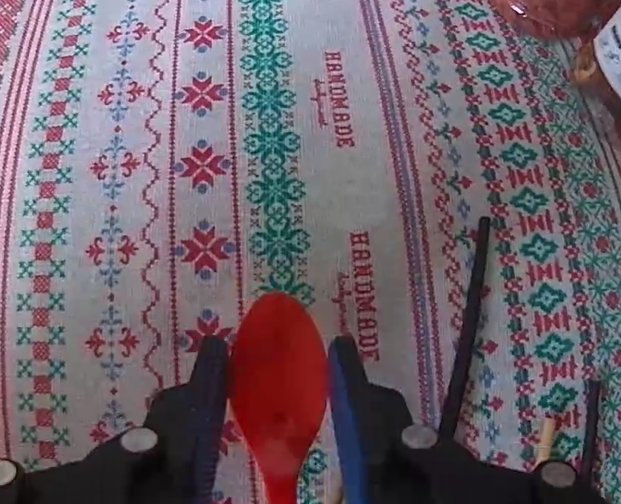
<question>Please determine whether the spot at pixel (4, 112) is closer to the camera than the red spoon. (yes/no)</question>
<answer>No.</answer>
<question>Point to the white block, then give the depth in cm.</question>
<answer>I'd need a view that shows the white block, and this one doesn't.</answer>
